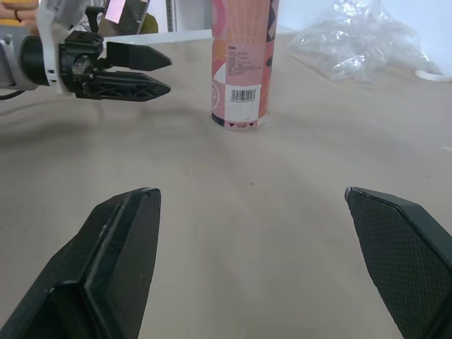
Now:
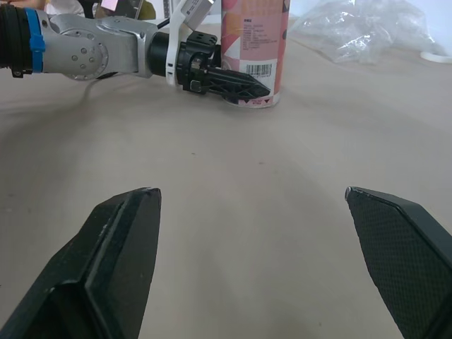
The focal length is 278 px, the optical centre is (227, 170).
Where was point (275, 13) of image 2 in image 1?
[258, 42]
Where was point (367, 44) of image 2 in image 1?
[362, 63]
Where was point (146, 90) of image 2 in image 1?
[140, 110]
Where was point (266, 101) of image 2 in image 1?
[251, 124]
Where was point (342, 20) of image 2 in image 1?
[338, 38]
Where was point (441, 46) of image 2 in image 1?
[435, 65]
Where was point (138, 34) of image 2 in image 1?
moved
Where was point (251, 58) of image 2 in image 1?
[236, 84]
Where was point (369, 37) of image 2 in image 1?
[363, 56]
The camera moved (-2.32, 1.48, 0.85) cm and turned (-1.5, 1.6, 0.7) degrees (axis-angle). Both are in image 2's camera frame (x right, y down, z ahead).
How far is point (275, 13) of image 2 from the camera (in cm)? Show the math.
Match in image 1: (258, 42)
Lens distortion: small
Corrected for the turn = (258, 42) rotated by (1.5, -1.6, -0.7) degrees = (249, 33)
Shift in x = 249 − 275 = -26 px
Pixels from centre = 249 − 227 = 22 px
Depth = (focal length × move right − pixels from centre × move ahead) / shift = (278 × (-2.32) − 22 × 0.85) / (-26) = (-644.96 − 18.7) / (-26) = -663.66 / (-26) = 25.5 cm
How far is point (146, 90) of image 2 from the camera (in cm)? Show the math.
Match in image 1: (140, 110)
Lens distortion: small
Corrected for the turn = (140, 110) rotated by (1.5, -1.6, -0.7) degrees = (130, 103)
Shift in x = 130 − 146 = -16 px
Pixels from centre = 130 − 227 = -97 px
Depth = (focal length × move right − pixels from centre × move ahead) / shift = (278 × (-2.32) − (-97) × 0.85) / (-16) = (-644.96 − (-82.45)) / (-16) = -562.51 / (-16) = 35.2 cm
